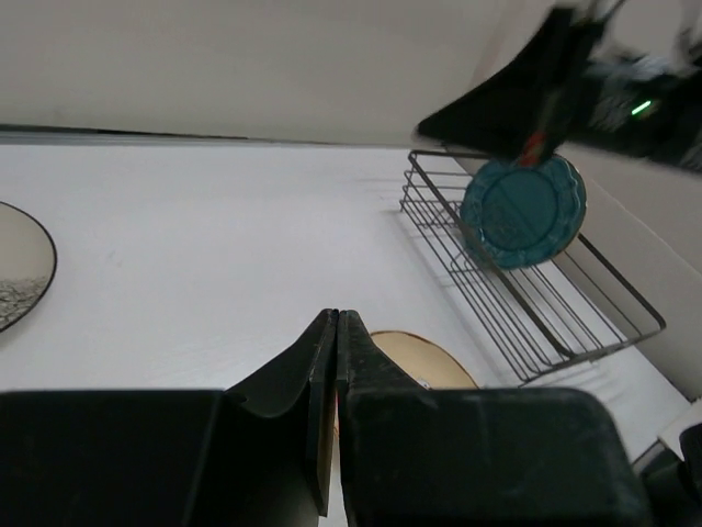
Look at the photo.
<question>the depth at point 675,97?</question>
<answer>The depth of point 675,97 is 9.8 in.</answer>
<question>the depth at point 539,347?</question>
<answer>The depth of point 539,347 is 25.4 in.</answer>
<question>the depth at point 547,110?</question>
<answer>The depth of point 547,110 is 10.7 in.</answer>
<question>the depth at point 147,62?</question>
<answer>The depth of point 147,62 is 23.8 in.</answer>
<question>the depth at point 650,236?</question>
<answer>The depth of point 650,236 is 29.6 in.</answer>
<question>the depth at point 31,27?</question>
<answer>The depth of point 31,27 is 20.3 in.</answer>
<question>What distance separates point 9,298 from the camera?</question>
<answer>From the lens, point 9,298 is about 16.0 in away.</answer>
